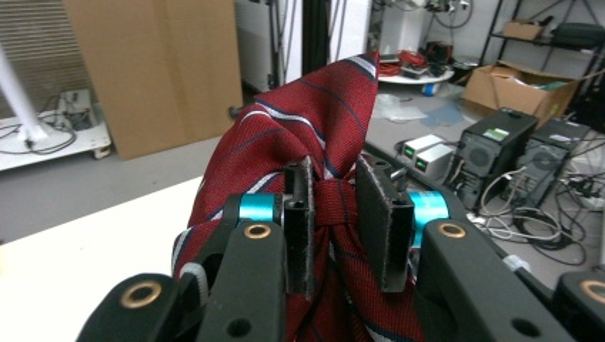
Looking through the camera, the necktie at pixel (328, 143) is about 0.14 m away.
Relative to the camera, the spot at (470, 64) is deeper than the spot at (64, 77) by 0.98 m.
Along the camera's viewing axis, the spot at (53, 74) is 1.80 m out.
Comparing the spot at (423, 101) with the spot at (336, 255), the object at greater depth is the spot at (423, 101).
